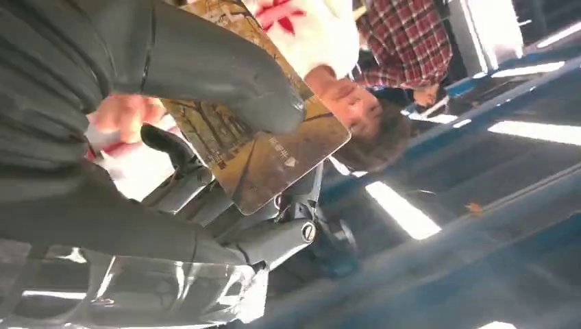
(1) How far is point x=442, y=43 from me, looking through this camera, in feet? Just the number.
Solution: 6
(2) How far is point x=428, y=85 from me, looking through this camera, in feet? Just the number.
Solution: 6
